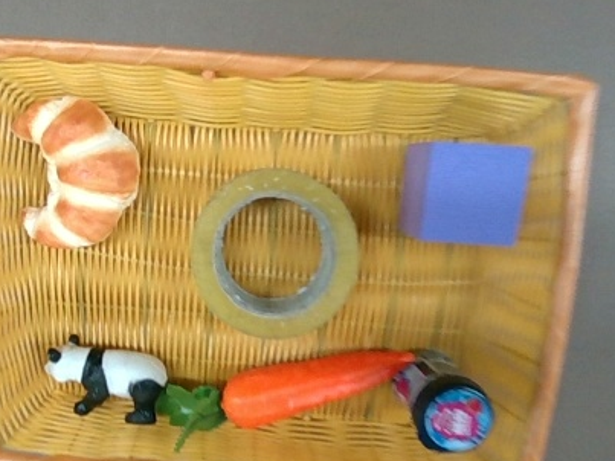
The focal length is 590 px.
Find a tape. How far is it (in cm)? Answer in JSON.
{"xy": [289, 316], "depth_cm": 39.5}
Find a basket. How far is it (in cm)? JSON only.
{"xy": [208, 115], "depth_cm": 40.2}
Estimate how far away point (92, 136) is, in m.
0.375
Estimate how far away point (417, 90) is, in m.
0.361
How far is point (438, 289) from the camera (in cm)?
43.7
